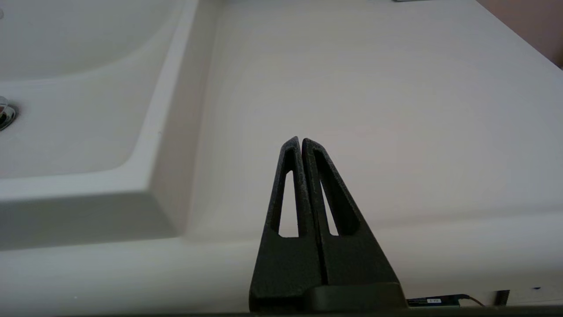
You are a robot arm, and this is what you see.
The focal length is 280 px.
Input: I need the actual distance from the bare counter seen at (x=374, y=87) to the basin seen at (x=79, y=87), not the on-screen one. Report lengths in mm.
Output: Best guess: 364 mm.
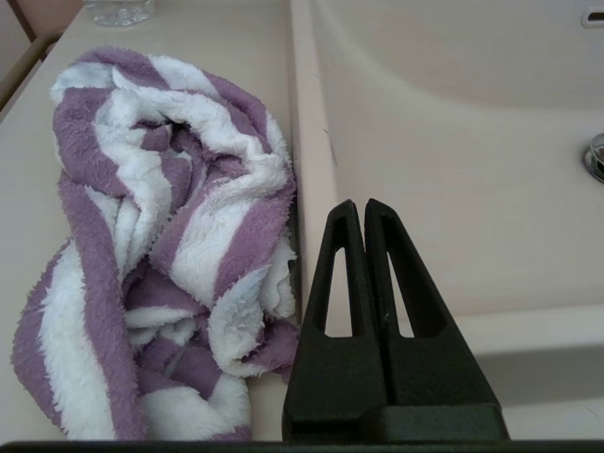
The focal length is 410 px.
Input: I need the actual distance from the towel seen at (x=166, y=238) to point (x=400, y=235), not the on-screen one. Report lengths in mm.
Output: Best guess: 111 mm.
